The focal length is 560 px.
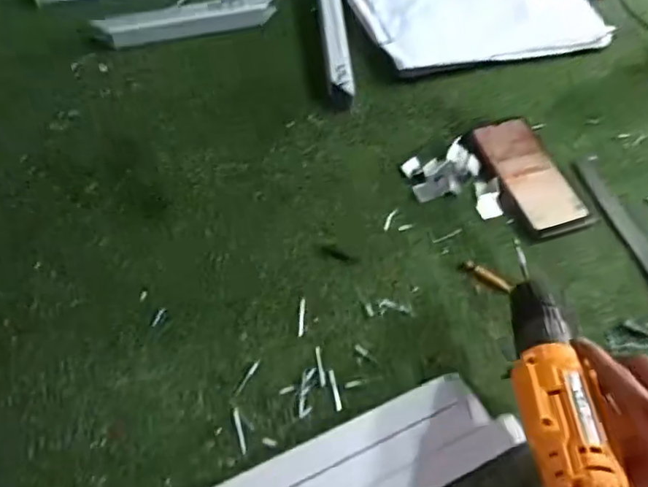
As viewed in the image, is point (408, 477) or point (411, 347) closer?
point (408, 477)

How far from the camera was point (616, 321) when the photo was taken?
1.866 feet

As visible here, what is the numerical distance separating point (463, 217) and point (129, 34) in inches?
19.07

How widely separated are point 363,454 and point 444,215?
0.275 m

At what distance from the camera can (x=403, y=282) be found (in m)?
0.578

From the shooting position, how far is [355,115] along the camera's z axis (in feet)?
2.257

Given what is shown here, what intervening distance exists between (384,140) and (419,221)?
0.116 metres

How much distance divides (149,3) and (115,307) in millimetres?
485

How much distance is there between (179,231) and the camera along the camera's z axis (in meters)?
0.586

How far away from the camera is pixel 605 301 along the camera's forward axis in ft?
1.898

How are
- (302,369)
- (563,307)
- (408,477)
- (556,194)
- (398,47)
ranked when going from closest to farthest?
(408,477), (302,369), (563,307), (556,194), (398,47)

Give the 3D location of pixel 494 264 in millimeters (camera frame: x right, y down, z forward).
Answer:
(179, 22, 594)

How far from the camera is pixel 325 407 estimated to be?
1.672 ft

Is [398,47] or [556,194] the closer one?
[556,194]

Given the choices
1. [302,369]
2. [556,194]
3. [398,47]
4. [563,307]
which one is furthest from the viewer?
[398,47]

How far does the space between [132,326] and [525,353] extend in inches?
13.85

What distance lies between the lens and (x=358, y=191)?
63.0 cm

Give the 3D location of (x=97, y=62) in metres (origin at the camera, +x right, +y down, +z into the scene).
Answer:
(-0.283, -0.226, 0.695)

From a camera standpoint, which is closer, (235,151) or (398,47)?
(235,151)

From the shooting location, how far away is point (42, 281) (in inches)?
21.62

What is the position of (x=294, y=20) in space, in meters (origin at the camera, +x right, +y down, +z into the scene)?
(-0.042, -0.312, 0.784)

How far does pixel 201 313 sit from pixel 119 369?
8.9cm

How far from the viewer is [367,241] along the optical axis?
59.8cm
